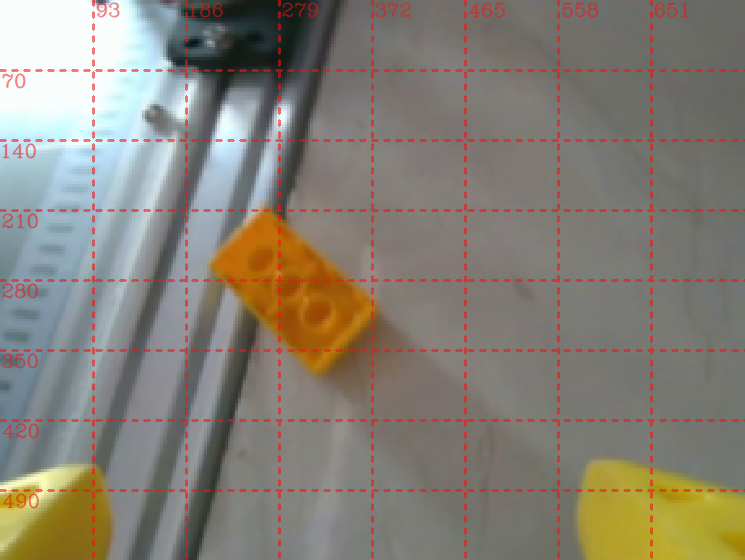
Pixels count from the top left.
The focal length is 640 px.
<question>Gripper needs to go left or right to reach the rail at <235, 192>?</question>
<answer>Left.</answer>
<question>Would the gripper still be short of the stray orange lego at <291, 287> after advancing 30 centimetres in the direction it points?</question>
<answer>no</answer>
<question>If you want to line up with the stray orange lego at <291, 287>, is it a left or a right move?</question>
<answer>The answer is left.</answer>
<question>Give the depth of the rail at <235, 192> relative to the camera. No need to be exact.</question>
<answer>Somewhere near 28 centimetres.</answer>
